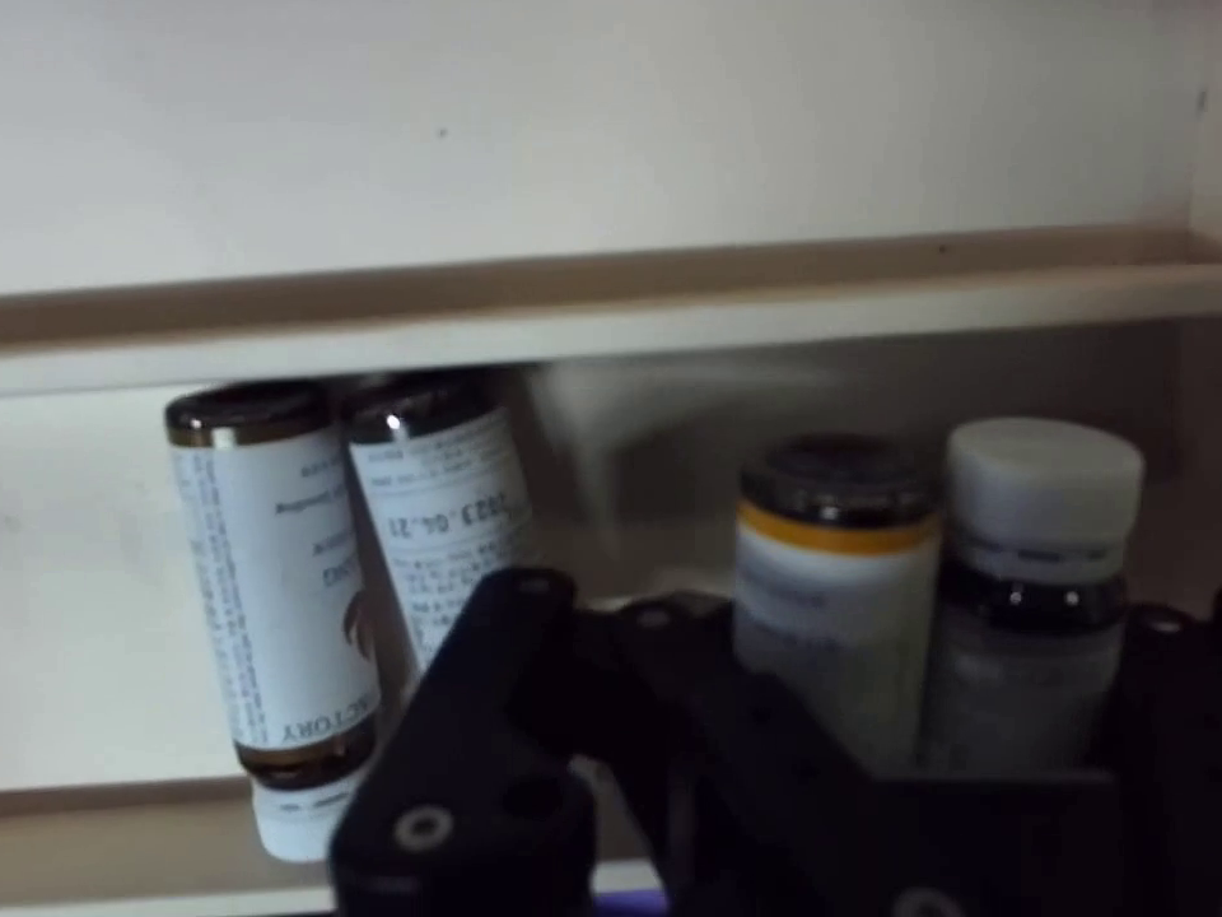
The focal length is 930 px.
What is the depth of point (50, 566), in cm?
16.1
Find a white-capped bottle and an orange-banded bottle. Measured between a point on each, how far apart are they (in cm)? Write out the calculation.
White-capped bottle: pixel (256, 447), depth ~ 13.6 cm
Orange-banded bottle: pixel (839, 492), depth ~ 11.2 cm
Difference across the image ~ 8.2 cm
Depth difference = 13.6 - 11.2 = 2.4 cm
Distance = sqrt(difference across the image**2 + depth difference**2) = sqrt(8.2**2 + 2.4**2) = 8.5 cm
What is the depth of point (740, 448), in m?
0.160
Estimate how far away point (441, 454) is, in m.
0.137
